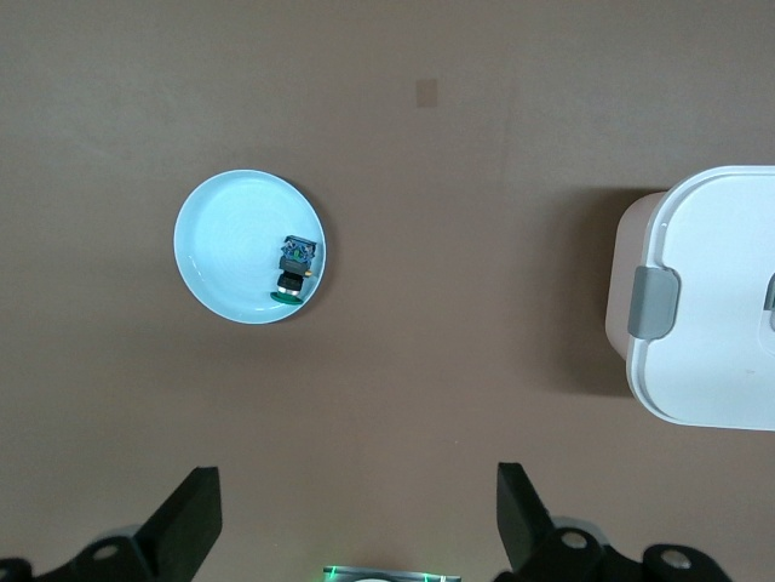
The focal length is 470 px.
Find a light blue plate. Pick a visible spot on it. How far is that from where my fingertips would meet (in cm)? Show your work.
Where the fingertips would meet: pixel (361, 473), depth ≈ 16.4 cm
Light blue plate: pixel (237, 217), depth ≈ 56.9 cm
Forward = object depth - fingertip depth = 56.9 - 16.4 = 40.5 cm
Right of the fingertips ≈ -17.6 cm
Down from the fingertips ≈ -15.8 cm
Distance = sqrt(forward^2 + right^2 + down^2) = sqrt(40.5^2 + (-17.6)^2 + (-15.8)^2) = 46.9 cm
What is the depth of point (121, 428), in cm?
64.3
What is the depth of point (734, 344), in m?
0.42
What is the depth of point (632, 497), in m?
0.62
